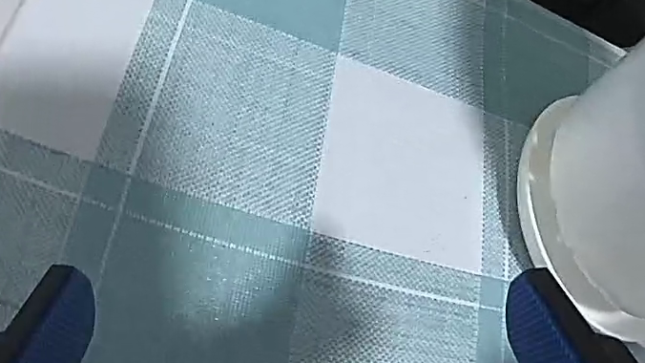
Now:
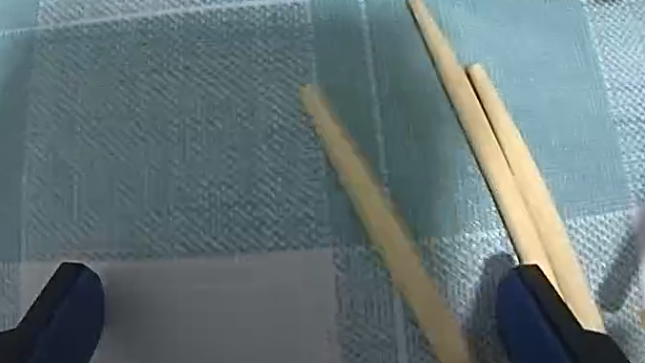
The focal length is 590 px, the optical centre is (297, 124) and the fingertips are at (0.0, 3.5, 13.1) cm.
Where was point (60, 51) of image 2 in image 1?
[322, 293]
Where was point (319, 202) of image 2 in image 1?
out of view
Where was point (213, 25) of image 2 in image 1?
[424, 308]
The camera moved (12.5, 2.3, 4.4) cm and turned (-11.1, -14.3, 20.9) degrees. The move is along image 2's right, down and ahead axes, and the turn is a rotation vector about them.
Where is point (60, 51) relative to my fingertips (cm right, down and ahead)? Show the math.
Same point in image 1: (322, 293)
Lens distortion: noticeable, but triangulation still works here
Corrected for the turn = (322, 293) rotated by (11.1, 14.3, -20.9) degrees = (508, 135)
Parallax in x = 508 - 60 = 448 px
Pixels from centre = 508 - 297 = 211 px
Depth = (focal length × move right - pixels from centre × move ahead) / parallax = (590 × 12.5 - 211 × 4.4) / 448 = (7375 - 928.4) / 448 = 6446.6 / 448 = 14.4 cm
Right of the camera ≈ -6.2 cm
Down from the camera ≈ -1.9 cm
From the fingertips = (right, down, depth) - fingertips = (-6.2, -1.9, 14.4) - (0.0, 3.5, 13.1) = (-6.2, -5.4, 1.3) cm
Between the fingers? no
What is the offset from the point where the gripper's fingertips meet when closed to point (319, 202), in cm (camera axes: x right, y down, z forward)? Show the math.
Same point in image 1: out of view, so can't triangulate
Estimated depth ≈ 12.4 cm
Right of the camera = (x - centre x) × depth / focal length = (319 - 297) × 12.4 / 590 = 0.5 cm
Down from the camera = (y - centre y) × depth / focal length = (202 - 124) × 12.4 / 590 = 1.6 cm
From the fingertips = (right, down, depth) - fingertips = (0.5, 1.6, 12.4) - (0.0, 3.5, 13.1) = (0.5, -1.9, -0.7) cm
Between the fingers? no
